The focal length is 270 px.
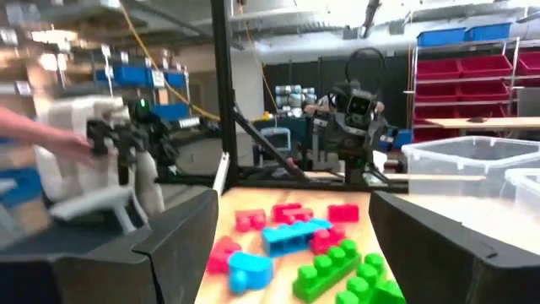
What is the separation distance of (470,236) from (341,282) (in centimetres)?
36.3

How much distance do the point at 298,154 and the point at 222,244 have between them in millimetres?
2546

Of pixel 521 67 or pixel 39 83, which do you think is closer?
pixel 39 83

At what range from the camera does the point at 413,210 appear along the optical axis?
82mm

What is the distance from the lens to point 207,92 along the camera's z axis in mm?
5178

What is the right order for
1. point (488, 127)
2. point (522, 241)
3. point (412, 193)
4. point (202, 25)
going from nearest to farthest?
point (522, 241)
point (412, 193)
point (488, 127)
point (202, 25)

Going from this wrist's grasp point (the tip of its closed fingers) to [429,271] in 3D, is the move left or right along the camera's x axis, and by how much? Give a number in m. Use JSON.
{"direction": "right", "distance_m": 0.032}

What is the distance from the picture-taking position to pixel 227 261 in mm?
418

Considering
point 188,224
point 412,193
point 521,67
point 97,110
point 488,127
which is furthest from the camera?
point 521,67

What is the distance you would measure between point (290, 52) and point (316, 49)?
52.6cm

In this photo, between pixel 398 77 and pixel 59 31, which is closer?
pixel 59 31

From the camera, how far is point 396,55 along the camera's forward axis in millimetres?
4810

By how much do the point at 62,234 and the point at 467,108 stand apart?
5016 millimetres

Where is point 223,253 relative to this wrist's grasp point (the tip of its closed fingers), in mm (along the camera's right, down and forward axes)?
(-90, 144, 327)

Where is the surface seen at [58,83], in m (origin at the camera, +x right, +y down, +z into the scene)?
(-2.730, -0.890, 3.428)

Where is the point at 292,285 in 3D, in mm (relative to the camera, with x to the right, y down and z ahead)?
(27, 179, 367)

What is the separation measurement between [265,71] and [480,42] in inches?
142.64

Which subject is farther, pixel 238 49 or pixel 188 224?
pixel 238 49

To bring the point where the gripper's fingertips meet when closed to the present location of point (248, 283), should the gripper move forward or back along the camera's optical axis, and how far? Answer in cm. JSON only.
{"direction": "forward", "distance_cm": 26.9}

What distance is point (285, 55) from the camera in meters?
5.518

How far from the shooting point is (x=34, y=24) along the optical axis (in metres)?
3.662

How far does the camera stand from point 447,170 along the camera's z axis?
0.484 metres

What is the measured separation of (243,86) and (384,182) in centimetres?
503.9

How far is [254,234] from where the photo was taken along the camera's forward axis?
0.537m

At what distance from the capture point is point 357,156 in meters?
0.733

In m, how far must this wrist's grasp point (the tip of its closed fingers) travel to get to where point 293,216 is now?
0.459

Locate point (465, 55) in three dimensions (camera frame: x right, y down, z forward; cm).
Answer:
(298.9, -151.2, 416.3)
